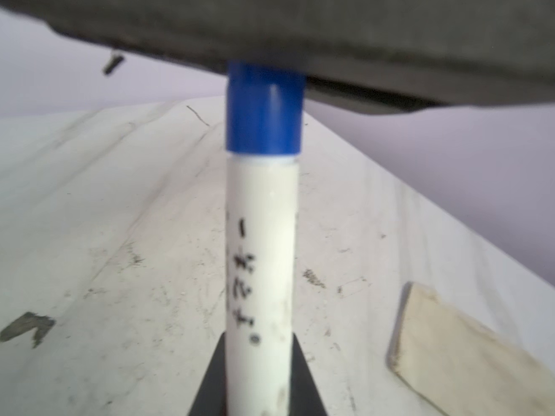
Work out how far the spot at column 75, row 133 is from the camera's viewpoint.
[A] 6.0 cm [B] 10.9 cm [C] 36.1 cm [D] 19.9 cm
C
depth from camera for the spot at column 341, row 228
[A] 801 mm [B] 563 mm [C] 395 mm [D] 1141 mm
C
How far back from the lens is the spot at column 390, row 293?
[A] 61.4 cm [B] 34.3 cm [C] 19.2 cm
B
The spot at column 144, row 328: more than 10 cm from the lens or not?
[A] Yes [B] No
A
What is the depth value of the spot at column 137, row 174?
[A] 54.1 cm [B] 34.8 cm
B
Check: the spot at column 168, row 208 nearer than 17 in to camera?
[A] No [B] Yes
B
